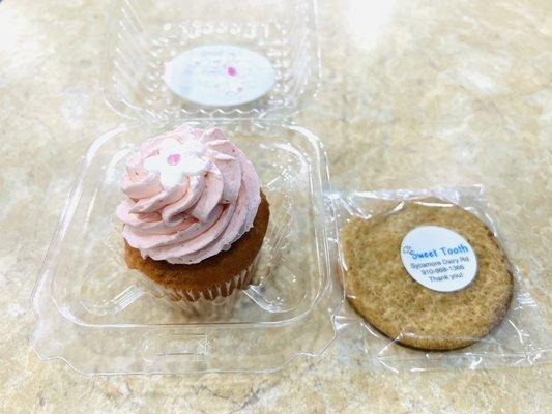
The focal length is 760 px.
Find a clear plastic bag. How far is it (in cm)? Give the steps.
Location: (486, 350)
Endpoints: (330, 197), (529, 364)
Apparent span = √((529 - 330)² + (364 - 197)²) = 260 px
Physical span ≈ 11.9 cm
Depth = focal length × physical span / apparent span = 760 × 11.9 / 260 = 34.8 cm
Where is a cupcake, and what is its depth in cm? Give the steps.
Location: (193, 214)
Endpoints: (180, 127), (205, 299)
Apparent span = √((205 - 180)² + (299 - 127)²) = 174 px
Physical span ≈ 7.6 cm
Depth = focal length × physical span / apparent span = 760 × 7.6 / 174 = 33.2 cm
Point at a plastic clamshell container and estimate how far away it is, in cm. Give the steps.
Location: (152, 325)
Endpoints: (34, 309), (336, 235)
Apparent span = √((336 - 34)² + (309 - 235)²) = 311 px
Physical span ≈ 14.6 cm
Depth = focal length × physical span / apparent span = 760 × 14.6 / 311 = 35.7 cm
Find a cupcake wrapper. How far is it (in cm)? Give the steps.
Location: (208, 294)
Endpoints: (155, 295), (256, 281)
Apparent span = √((256 - 155)² + (295 - 281)²) = 102 px
Physical span ≈ 4.7 cm
Depth = focal length × physical span / apparent span = 760 × 4.7 / 102 = 35.0 cm
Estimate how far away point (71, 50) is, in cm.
48.3
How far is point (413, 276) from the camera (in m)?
0.36
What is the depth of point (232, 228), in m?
0.33
